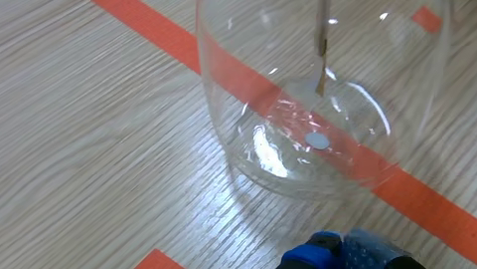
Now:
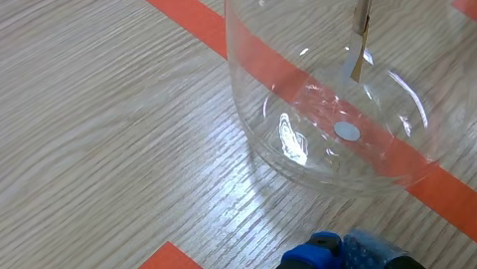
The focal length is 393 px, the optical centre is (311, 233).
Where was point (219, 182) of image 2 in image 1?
[200, 193]
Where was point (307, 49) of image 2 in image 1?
[276, 68]
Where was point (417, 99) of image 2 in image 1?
[380, 109]
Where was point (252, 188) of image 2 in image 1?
[231, 197]
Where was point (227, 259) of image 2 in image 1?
[210, 262]
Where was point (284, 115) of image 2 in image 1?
[259, 128]
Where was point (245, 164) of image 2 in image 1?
[224, 175]
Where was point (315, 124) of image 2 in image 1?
[288, 135]
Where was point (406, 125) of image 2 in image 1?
[371, 132]
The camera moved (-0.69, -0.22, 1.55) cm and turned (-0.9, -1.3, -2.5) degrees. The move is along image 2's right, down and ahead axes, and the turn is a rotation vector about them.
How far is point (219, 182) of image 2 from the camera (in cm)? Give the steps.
In image 1: (200, 193)
Lens distortion: small
Without the rotation = (200, 193) rotated by (0.9, 1.3, 2.5) degrees = (211, 182)
Shift in x = 211 - 219 = -8 px, too small to triangulate
Depth by eye: about 16.3 cm
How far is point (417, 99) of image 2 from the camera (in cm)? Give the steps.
In image 1: (380, 109)
Lens distortion: small
Without the rotation = (380, 109) rotated by (0.9, 1.3, 2.5) degrees = (395, 105)
Shift in x = 395 - 417 = -22 px
Pixels from centre = 395 - 311 = 84 px
Depth = (focal length * move right - pixels from centre * move ahead) / shift = (393 * (-0.69) - 84 * 1.55) / (-22) = (-271.17 - 130.2) / (-22) = -401.37 / (-22) = 18.2 cm
